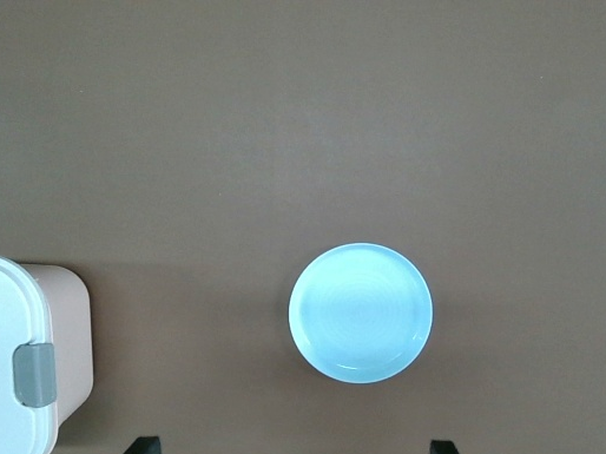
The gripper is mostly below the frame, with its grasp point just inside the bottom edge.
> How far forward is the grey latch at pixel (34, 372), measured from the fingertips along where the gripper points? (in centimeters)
28.4 centimeters
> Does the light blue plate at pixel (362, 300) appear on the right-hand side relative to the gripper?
Yes
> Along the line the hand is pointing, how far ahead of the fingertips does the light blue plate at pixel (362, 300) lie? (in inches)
17.2 inches
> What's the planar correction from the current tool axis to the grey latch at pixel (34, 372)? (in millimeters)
Left by 280 millimeters and down by 60 millimeters
